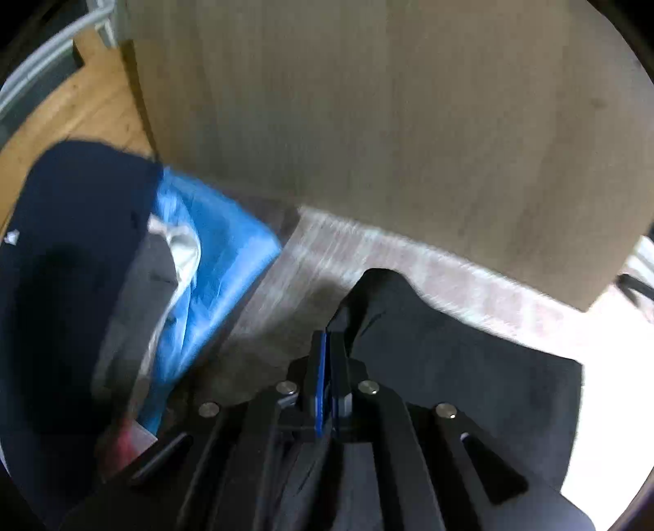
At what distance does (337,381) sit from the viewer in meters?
0.079

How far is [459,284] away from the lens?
20.1 centimetres

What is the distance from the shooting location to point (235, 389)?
0.167m

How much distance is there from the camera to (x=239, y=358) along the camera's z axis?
18.2 centimetres

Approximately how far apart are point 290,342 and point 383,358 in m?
0.074

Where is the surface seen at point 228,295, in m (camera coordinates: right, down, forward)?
(-0.059, 0.015, 0.143)

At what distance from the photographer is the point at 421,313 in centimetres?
17.4

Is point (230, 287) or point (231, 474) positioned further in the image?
point (230, 287)

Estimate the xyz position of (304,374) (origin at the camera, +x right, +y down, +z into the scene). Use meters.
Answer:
(-0.008, 0.037, 0.084)

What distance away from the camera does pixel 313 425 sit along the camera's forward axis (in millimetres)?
61

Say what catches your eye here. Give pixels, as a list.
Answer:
- rug [368, 262]

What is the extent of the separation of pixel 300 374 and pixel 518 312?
206 mm

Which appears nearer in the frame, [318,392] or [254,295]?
[318,392]

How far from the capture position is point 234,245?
0.151 m

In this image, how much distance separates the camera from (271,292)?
216mm

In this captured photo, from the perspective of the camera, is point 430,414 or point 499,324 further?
point 499,324

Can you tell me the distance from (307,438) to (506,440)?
0.552 ft

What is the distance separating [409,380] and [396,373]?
0.011 meters
